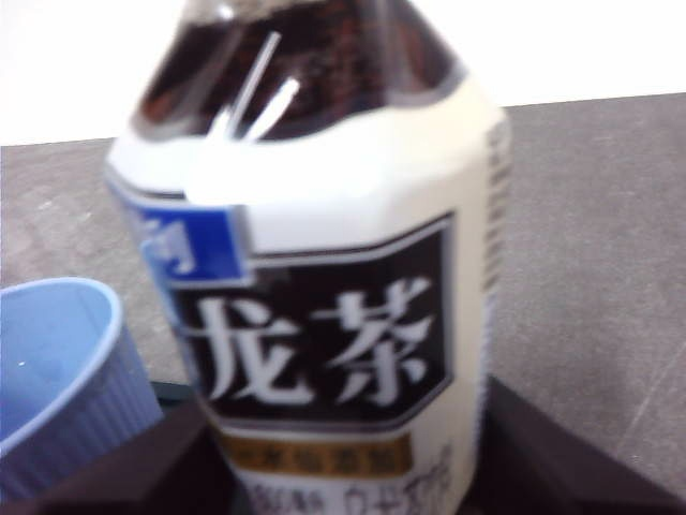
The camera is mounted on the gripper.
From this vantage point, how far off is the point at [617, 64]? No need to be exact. It's about 19 inches away.
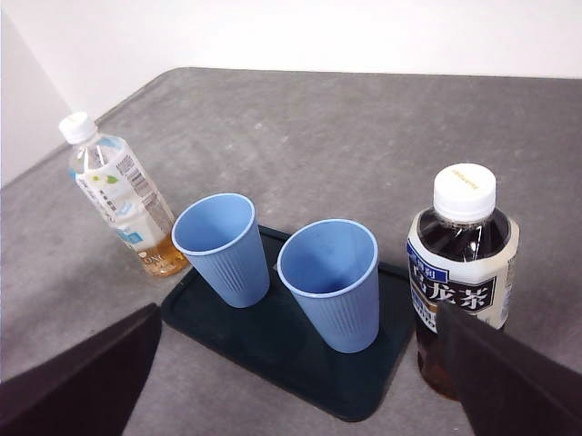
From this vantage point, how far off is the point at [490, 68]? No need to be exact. It's about 25 inches away.
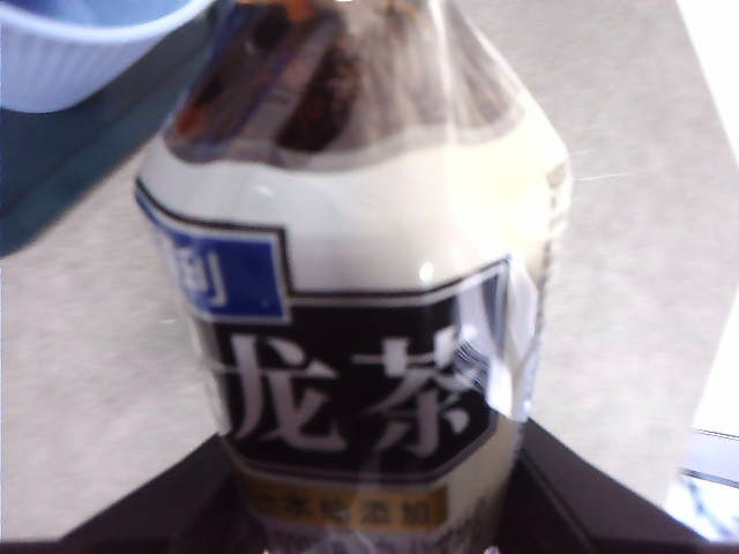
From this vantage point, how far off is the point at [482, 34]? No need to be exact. It's about 14 inches away.
